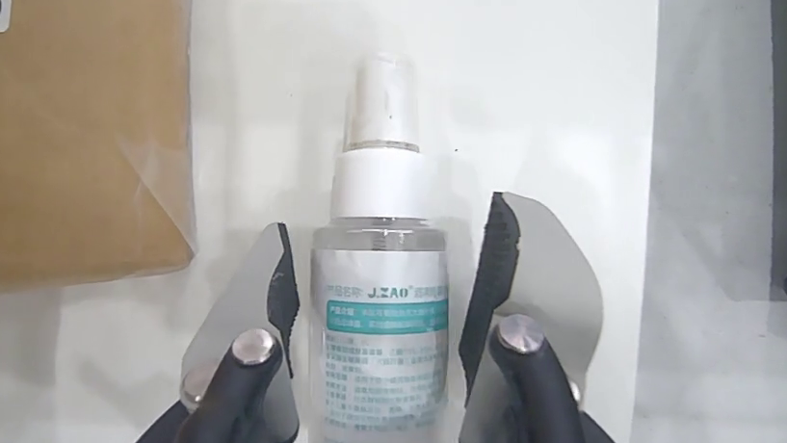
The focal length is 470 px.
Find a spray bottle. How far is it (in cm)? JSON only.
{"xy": [376, 264], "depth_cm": 11.6}
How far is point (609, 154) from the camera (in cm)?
13.9
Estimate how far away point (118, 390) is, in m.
0.171
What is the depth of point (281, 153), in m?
0.160
